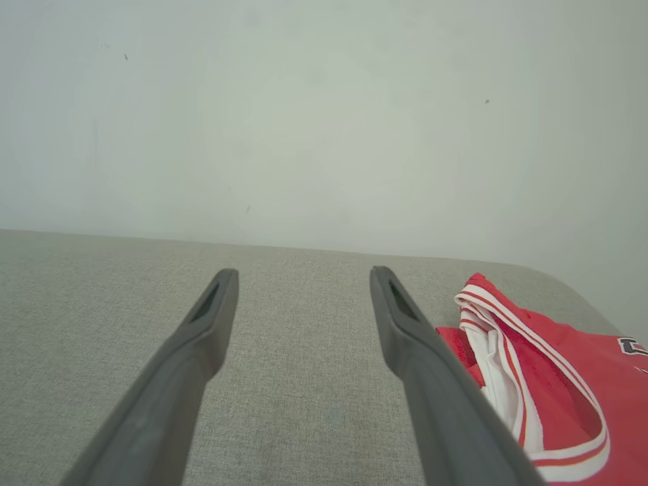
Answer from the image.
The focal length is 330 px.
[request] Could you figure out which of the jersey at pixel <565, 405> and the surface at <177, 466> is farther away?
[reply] The jersey at pixel <565, 405>
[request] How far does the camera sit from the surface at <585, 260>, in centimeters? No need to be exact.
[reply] 61 centimeters
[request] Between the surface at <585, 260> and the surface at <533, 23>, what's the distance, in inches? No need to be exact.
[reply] 16 inches
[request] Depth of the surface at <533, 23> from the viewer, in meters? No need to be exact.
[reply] 0.48 meters
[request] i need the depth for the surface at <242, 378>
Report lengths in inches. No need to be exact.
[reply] 9 inches
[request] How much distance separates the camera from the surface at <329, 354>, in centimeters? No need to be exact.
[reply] 27 centimeters
